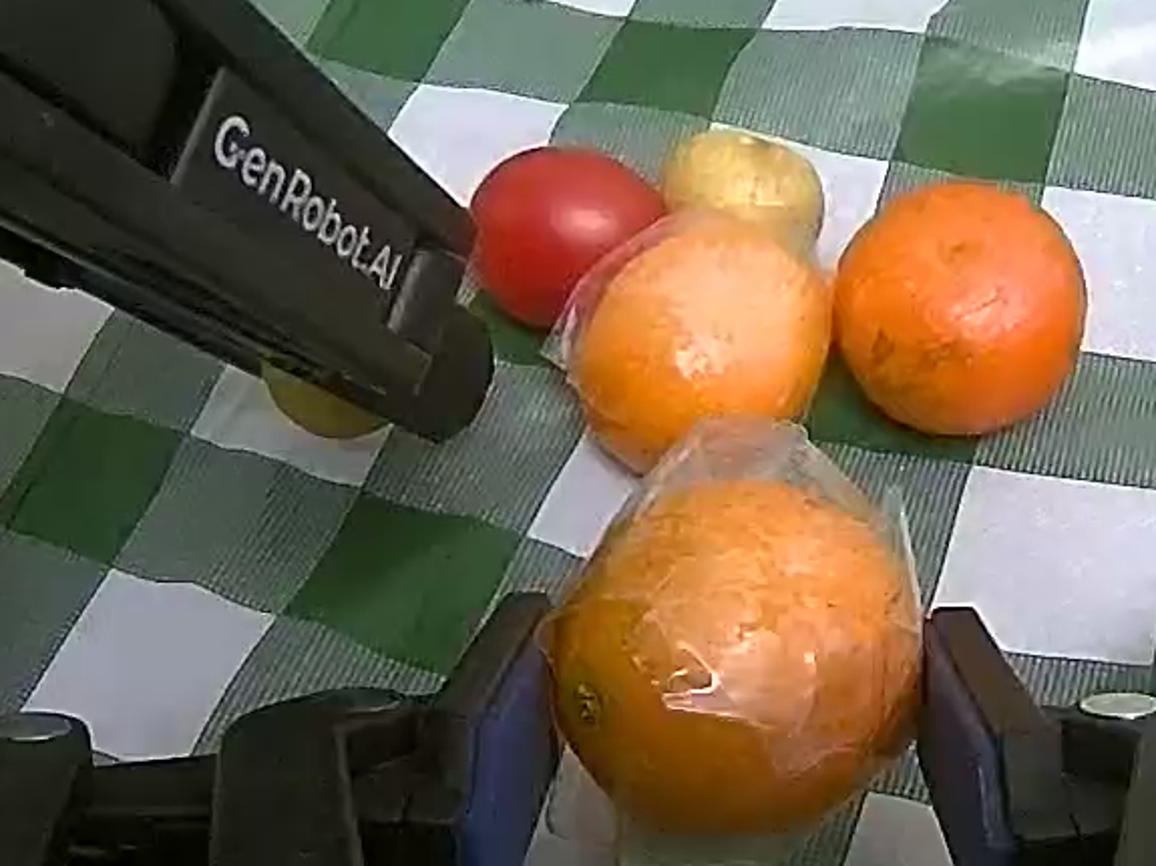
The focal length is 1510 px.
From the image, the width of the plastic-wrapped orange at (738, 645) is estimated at 3.2 centimetres.
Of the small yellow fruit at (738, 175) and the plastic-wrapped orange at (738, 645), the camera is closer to the plastic-wrapped orange.
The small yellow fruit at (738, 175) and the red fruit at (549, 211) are 3.1 centimetres apart.
